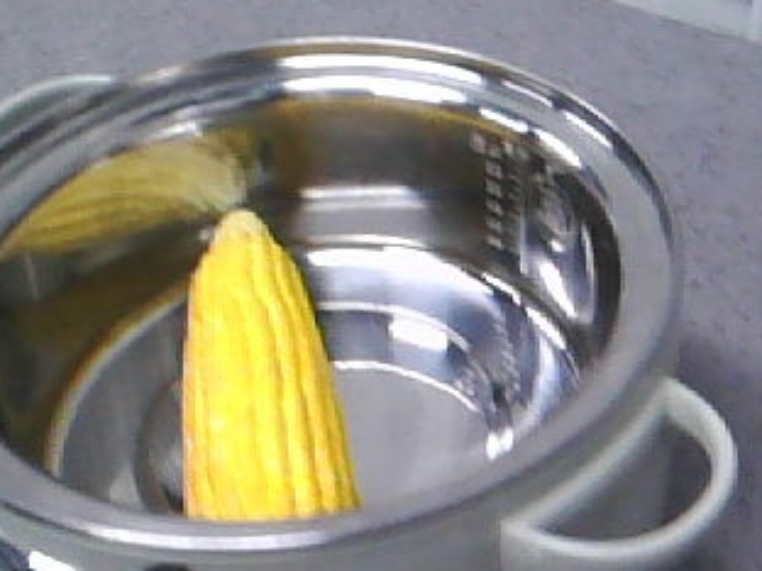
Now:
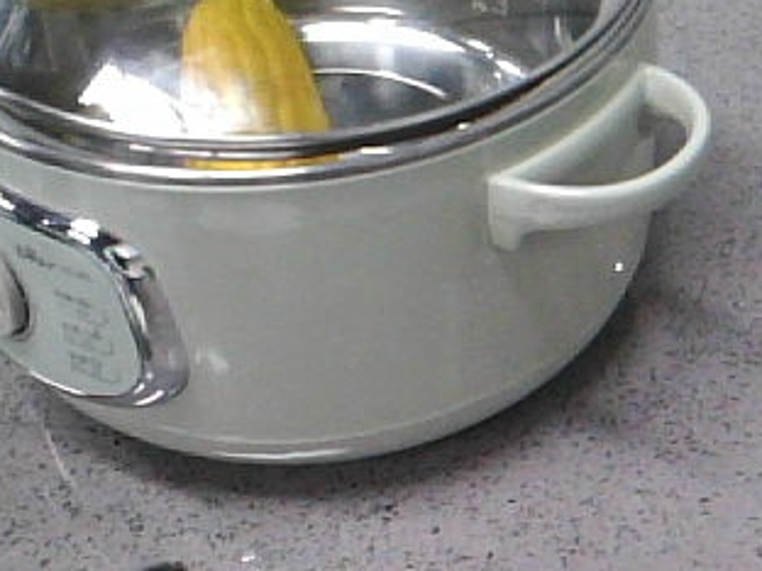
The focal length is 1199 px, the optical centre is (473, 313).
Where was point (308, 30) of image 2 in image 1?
[319, 257]
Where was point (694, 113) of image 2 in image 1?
[718, 443]
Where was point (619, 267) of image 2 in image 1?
hidden
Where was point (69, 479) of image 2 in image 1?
out of view
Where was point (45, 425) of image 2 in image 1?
out of view
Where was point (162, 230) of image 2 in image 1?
out of view
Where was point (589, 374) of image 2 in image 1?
out of view
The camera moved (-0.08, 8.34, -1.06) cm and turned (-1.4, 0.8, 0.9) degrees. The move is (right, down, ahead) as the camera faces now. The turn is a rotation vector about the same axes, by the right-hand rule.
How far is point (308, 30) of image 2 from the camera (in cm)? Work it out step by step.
Match in image 1: (319, 257)
Lens distortion: small
Corrected for the turn = (319, 257) rotated by (1.4, -0.8, -0.9) degrees = (301, 230)
Parallax in y = 230 − 30 = 200 px
Pixels from centre = 230 − 313 = -83 px
Depth = (focal length × move down − pixels from centre × move ahead) / parallax = (1199 × 8.34 − (-83) × (-1.06)) / 200 = (9999.66 − 87.98) / 200 = 9911.68 / 200 = 49.6 cm
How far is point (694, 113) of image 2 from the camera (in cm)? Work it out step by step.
Match in image 1: (718, 443)
Lens distortion: small
Corrected for the turn = (718, 443) rotated by (1.4, -0.8, -0.9) degrees = (702, 409)
Parallax in y = 409 − 113 = 296 px
Pixels from centre = 409 − 313 = 96 px
Depth = (focal length × move down − pixels from centre × move ahead) / parallax = (1199 × 8.34 − 96 × (-1.06)) / 296 = (9999.66 − (-101.76)) / 296 = 10101.42 / 296 = 34.1 cm
